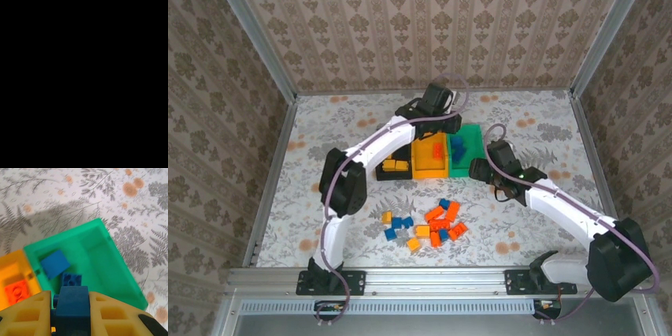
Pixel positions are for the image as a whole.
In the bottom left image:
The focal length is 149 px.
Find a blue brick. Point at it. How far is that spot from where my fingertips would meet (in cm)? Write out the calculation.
Where the fingertips would meet: pixel (70, 299), depth ≈ 9.4 cm
Blue brick: pixel (73, 303), depth ≈ 7.8 cm
Forward = object depth - fingertip depth = 7.8 - 9.4 = -1.6 cm
Right of the fingertips ≈ 0.2 cm
Down from the fingertips ≈ -0.3 cm
Distance = √(forward² + right² + down²) = √((-1.6)² + 0.2² + (-0.3)²) = 1.6 cm
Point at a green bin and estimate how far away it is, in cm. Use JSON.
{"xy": [100, 256], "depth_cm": 24.3}
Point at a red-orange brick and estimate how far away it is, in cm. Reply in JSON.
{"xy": [17, 292], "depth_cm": 22.2}
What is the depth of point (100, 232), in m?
0.218
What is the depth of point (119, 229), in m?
0.322
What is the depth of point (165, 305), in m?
0.300
